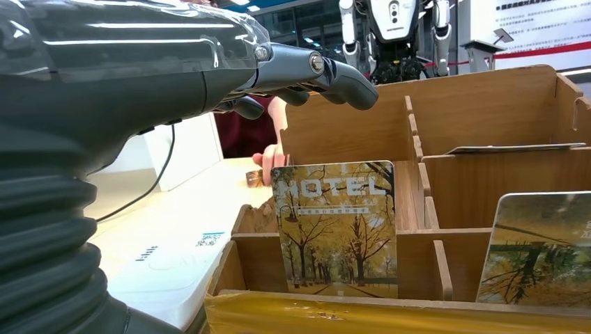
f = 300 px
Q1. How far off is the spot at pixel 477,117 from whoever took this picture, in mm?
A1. 207 millimetres

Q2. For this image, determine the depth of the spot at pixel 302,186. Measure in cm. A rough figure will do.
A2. 13 centimetres

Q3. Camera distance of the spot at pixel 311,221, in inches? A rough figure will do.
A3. 5 inches

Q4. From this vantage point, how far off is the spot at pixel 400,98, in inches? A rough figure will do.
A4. 8 inches

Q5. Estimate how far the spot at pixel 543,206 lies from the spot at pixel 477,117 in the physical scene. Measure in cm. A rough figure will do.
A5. 14 centimetres

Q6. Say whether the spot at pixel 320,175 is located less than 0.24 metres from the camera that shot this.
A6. yes

